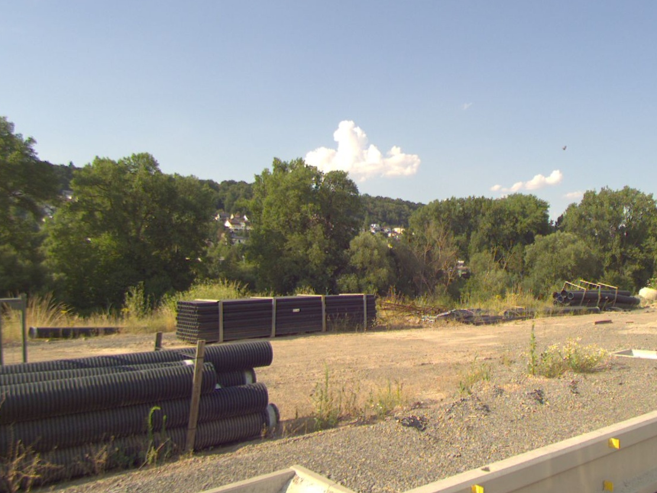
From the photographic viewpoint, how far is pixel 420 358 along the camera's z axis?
11.4 m

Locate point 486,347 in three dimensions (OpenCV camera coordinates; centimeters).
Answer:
(370, 227, 1342)

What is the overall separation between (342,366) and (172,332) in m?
8.01

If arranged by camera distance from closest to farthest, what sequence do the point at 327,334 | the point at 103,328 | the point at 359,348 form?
the point at 359,348 → the point at 327,334 → the point at 103,328

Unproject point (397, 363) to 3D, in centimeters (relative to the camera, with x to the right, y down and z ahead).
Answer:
(132, 213, 1100)

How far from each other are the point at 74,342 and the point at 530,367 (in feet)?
36.3

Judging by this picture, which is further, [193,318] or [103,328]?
[103,328]

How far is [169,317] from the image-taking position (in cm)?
1846

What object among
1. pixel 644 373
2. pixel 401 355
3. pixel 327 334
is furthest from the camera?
pixel 327 334

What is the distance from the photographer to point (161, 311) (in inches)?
726

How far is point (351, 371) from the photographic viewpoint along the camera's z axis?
999 cm

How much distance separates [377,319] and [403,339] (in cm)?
522

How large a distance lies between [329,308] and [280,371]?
721 cm

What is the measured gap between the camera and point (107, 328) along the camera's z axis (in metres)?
17.7

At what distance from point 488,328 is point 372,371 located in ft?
31.4

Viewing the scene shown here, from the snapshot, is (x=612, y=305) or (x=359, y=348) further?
(x=612, y=305)

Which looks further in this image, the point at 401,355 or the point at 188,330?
the point at 188,330

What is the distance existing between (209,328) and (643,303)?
28008mm

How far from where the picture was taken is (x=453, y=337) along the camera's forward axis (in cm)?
1563

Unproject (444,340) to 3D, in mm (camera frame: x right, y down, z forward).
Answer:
(3013, 2342, 14940)

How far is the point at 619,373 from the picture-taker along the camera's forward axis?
27.3ft

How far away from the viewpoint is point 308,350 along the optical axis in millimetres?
12758

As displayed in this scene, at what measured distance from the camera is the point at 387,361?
11032mm
